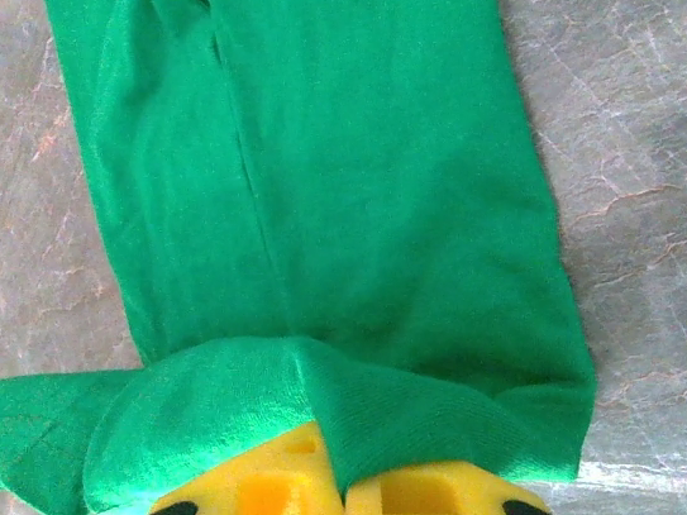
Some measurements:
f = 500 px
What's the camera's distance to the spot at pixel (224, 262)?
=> 22.6 centimetres, roughly.
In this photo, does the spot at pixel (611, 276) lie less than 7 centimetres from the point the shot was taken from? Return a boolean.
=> false
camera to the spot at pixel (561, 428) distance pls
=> Depth: 13.7 centimetres.
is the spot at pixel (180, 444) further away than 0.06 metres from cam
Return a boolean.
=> true
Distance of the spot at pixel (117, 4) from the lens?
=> 22.6 centimetres or so.
